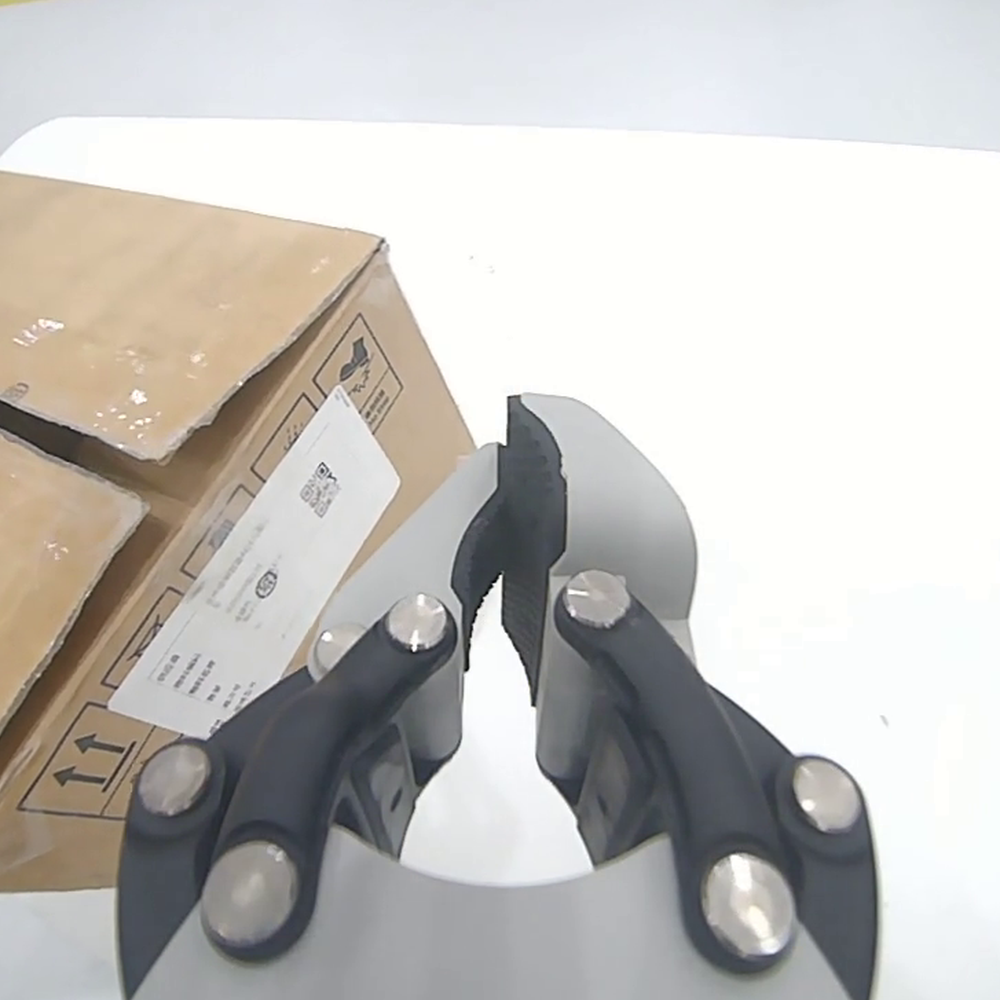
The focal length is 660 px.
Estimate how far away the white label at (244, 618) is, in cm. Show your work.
Physical size ~ 12.9 cm
Endpoints: (167, 726), (373, 439)
Size in the image = sqrt((373 - 167)**2 + (726 - 439)**2) = 353 px
Distance from the camera = focal length * physical size / size in the image = 660 * 12.9 / 353 = 24.1 cm
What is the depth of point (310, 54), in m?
1.882
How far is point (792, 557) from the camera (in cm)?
31.8
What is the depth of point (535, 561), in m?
0.108
